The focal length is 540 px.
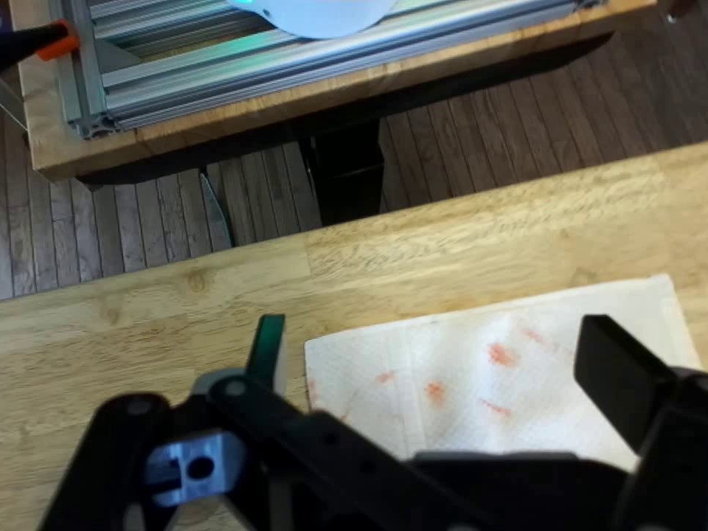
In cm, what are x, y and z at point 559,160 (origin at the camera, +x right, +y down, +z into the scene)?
(51.9, -26.7, 139.7)

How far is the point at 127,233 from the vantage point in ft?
4.497

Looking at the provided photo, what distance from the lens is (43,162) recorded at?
1.634 ft

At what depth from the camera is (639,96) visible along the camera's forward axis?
1.431 meters

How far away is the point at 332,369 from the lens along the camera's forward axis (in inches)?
15.40

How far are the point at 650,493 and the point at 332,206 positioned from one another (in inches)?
29.80

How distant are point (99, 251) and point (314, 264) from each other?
1.130 metres

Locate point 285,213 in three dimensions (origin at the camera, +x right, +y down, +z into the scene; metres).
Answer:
(-0.174, -0.132, 1.368)

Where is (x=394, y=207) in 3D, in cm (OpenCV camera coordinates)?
(10.3, -14.7, 138.1)

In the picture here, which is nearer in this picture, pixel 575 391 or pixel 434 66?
pixel 575 391

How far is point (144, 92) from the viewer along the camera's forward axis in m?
0.470

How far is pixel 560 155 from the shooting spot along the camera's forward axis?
1400 mm

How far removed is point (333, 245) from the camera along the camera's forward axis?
1.374ft

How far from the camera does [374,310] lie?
40.5 cm

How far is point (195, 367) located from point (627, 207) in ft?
1.136

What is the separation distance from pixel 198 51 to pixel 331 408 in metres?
0.329

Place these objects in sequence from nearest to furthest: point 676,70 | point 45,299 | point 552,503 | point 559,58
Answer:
1. point 552,503
2. point 45,299
3. point 559,58
4. point 676,70

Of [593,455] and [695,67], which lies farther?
[695,67]

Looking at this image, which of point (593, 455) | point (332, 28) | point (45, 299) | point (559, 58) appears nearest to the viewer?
point (593, 455)

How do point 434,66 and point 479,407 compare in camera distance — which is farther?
point 434,66

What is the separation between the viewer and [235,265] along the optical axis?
0.417m

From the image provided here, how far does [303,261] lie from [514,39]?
0.285m

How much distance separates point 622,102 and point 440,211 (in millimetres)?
1245
